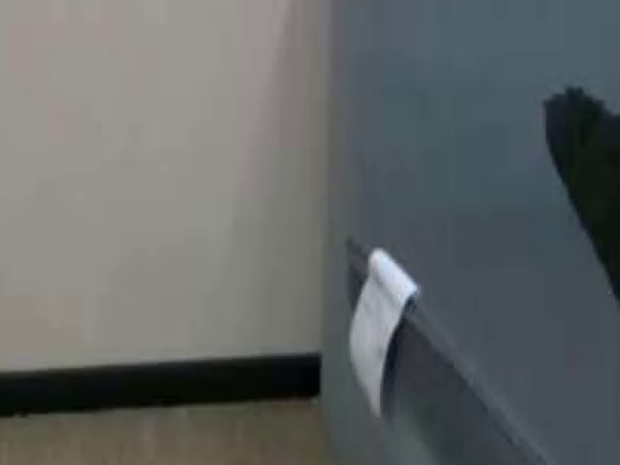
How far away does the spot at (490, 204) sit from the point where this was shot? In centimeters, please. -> roughly 84.8 cm
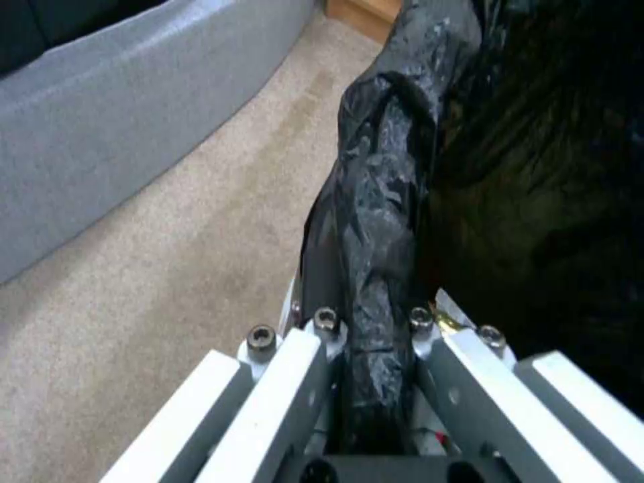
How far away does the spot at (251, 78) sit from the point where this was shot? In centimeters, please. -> roughly 65.0 cm
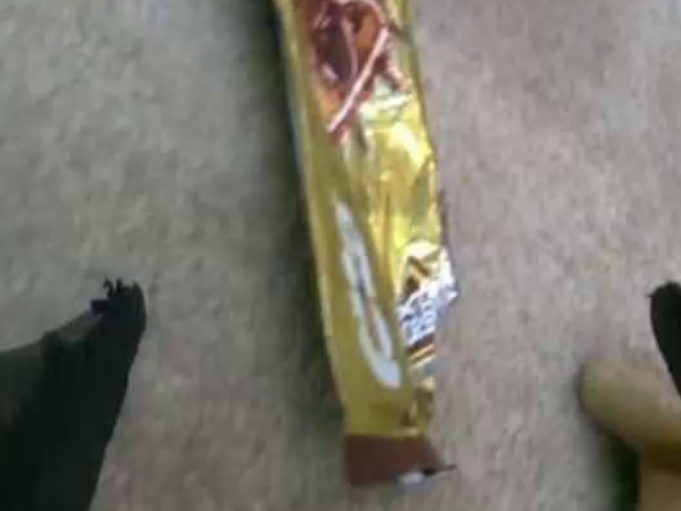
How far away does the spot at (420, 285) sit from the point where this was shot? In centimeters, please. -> roughly 17.2 cm
